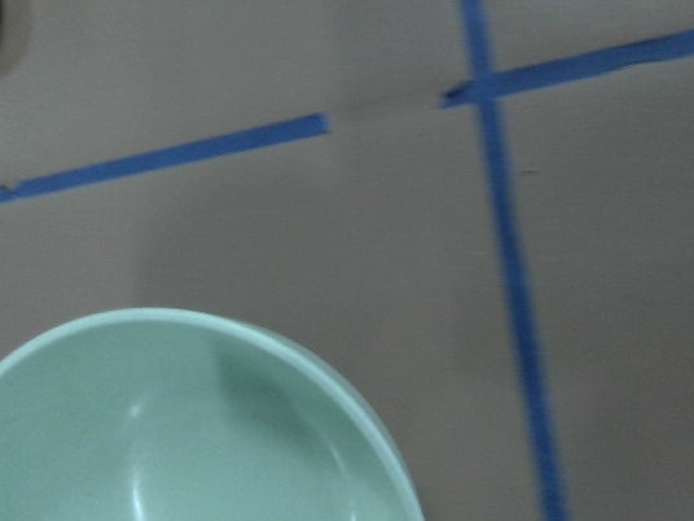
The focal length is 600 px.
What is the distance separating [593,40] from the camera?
231 mm

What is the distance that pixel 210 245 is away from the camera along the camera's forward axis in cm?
29.2

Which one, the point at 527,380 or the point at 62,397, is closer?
the point at 62,397

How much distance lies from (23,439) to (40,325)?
15.9 cm

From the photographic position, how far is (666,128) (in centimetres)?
22.1

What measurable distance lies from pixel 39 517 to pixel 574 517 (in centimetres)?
18.9

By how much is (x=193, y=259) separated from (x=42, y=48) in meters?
0.151

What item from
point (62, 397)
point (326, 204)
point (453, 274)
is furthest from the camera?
point (326, 204)

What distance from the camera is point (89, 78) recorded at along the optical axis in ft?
1.048

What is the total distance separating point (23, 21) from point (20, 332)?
0.172m

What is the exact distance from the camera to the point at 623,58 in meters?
0.227

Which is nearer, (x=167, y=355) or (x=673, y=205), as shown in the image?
(x=167, y=355)

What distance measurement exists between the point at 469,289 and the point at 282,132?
0.368 feet

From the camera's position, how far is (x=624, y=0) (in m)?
0.227

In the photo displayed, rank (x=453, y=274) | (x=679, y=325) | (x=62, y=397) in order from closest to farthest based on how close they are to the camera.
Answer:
(x=62, y=397) → (x=679, y=325) → (x=453, y=274)

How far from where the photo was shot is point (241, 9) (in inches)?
11.32

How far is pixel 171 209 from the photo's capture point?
0.300m

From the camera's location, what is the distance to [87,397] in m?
0.189

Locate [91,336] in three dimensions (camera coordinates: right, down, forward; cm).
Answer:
(-7.6, 2.2, 18.1)

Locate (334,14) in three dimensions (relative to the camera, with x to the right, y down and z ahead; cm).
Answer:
(-0.6, -11.2, 27.0)

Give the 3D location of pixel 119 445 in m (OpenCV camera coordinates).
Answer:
(-0.072, 0.059, 0.196)

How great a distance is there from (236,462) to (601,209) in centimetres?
16.2
